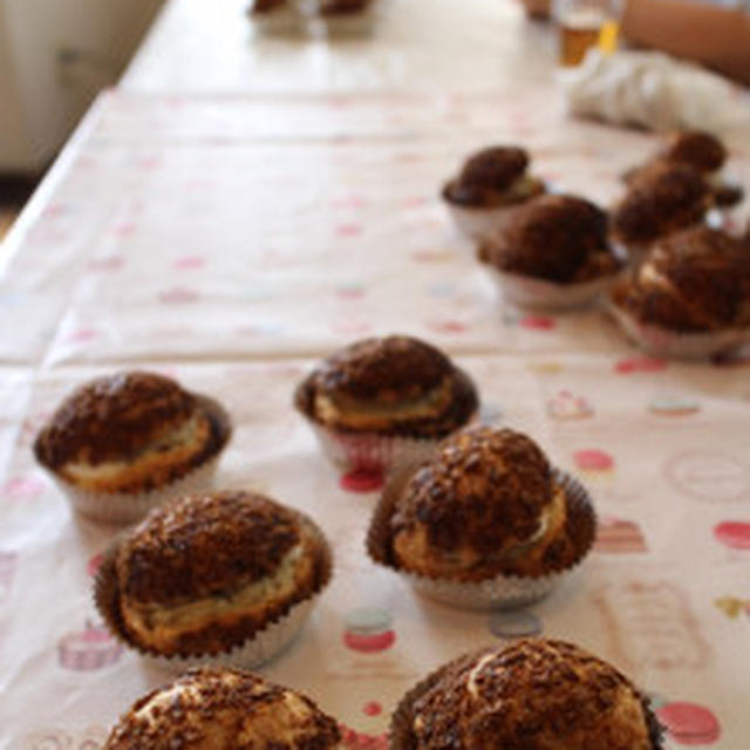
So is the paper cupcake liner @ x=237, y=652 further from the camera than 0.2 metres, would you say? Yes
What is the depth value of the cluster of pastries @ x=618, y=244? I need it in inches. It's 28.2 inches away.
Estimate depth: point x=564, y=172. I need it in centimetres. Point x=564, y=172 sits about 88.5 centimetres away.
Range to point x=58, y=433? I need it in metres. The depth is 0.566 metres.
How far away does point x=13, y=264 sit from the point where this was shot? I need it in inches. Looks like 30.1 inches.
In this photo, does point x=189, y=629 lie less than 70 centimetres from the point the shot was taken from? Yes
